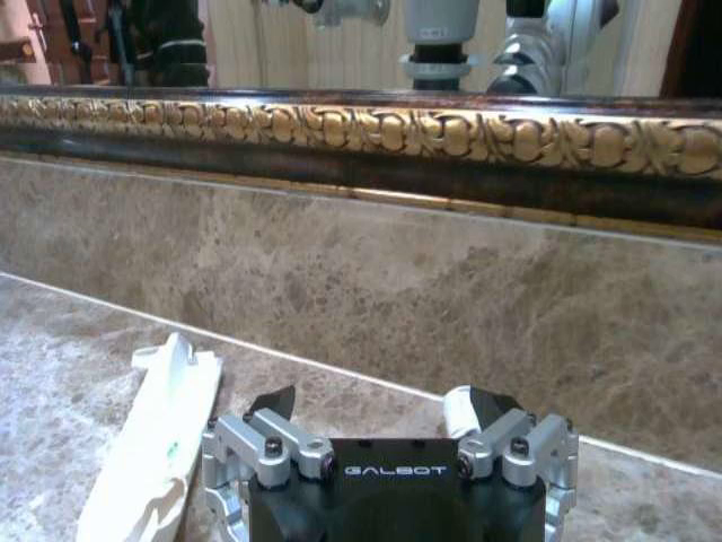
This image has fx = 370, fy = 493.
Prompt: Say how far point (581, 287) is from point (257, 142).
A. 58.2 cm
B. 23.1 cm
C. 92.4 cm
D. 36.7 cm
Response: B

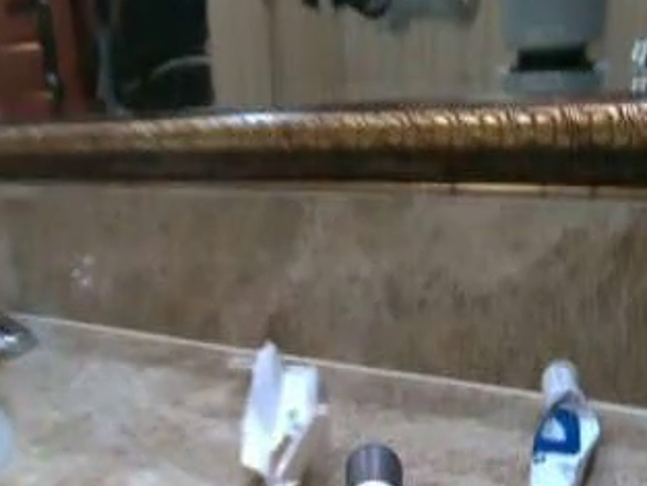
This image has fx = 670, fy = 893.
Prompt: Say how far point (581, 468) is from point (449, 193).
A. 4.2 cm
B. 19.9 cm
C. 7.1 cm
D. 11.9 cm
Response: B

